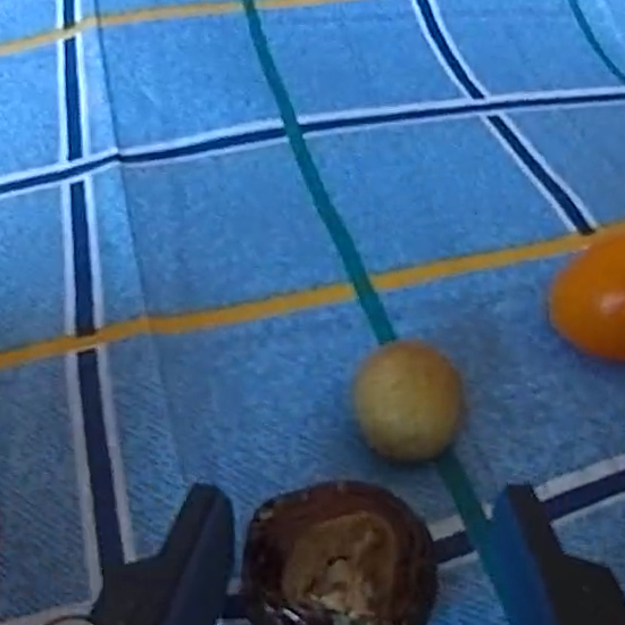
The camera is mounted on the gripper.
- The dark halved fruit shell stays where it is. Does the small yellow fruit @ (407, 401) need to move up or down in the image to get there?
- Down
- Is the small yellow fruit @ (407, 401) slimmer than 1 cm?
- No
